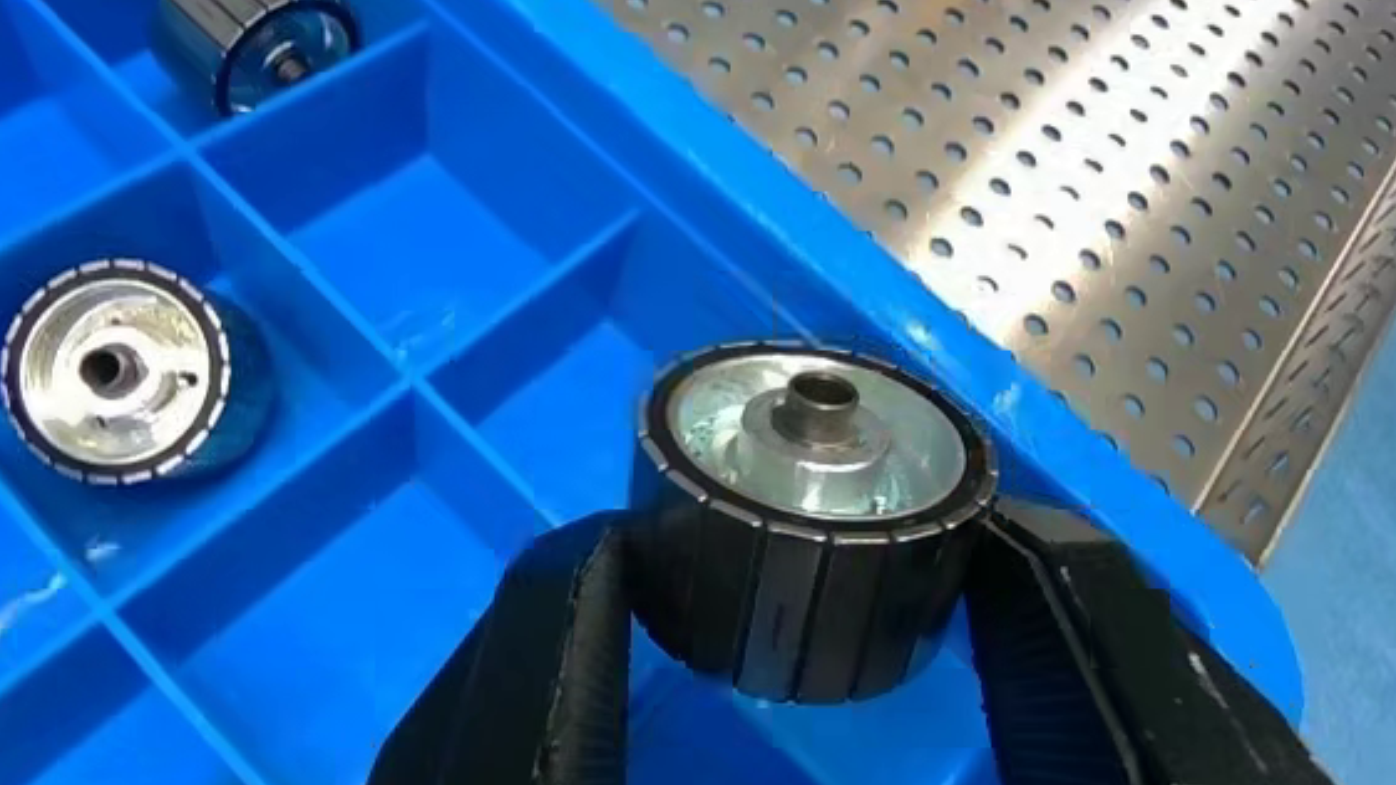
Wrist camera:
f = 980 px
The metal roller sits, compared with the blue tray near (490, 217), to the right in the photo.
the depth move for the metal roller to reach the blue tray near (490, 217), relative to the camera, is farther
The answer for where the blue tray near (490, 217) is vertically in the image relative to the metal roller is up.
